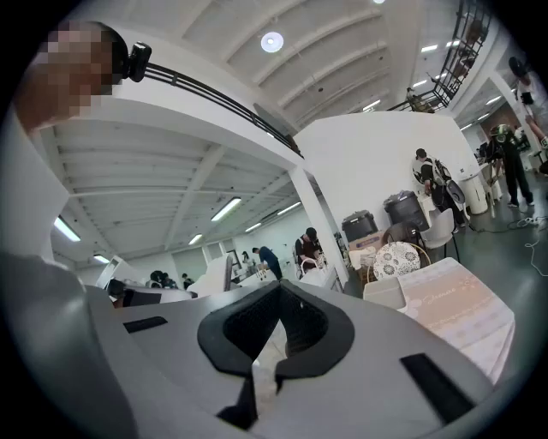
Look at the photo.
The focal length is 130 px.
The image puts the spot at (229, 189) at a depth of two hundred seventy centimetres.
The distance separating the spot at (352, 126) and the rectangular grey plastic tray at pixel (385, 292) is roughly three hundred forty-one centimetres.
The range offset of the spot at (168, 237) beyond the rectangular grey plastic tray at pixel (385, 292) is two hundred eighty-three centimetres.
